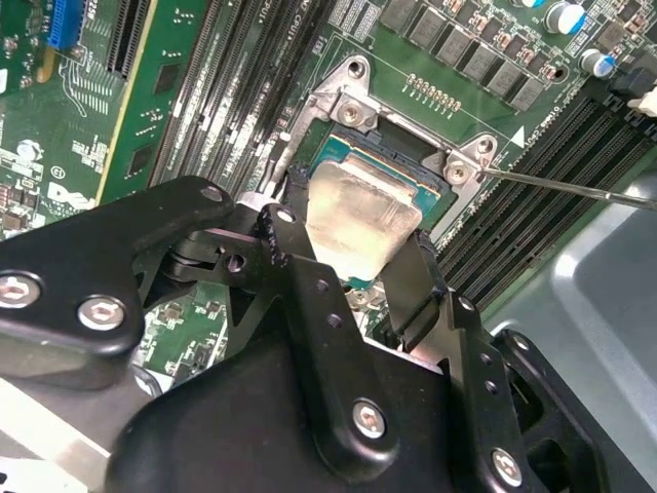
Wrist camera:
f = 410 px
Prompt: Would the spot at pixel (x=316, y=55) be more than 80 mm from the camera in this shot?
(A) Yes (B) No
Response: A

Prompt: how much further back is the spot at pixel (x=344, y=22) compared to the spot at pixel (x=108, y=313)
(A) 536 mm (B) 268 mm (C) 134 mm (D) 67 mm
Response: D

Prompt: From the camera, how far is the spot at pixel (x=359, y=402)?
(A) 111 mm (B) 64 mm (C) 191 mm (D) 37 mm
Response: B

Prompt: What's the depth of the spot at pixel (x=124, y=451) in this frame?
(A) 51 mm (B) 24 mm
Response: A

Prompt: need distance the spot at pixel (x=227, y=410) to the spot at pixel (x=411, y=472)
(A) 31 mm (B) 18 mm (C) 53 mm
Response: A

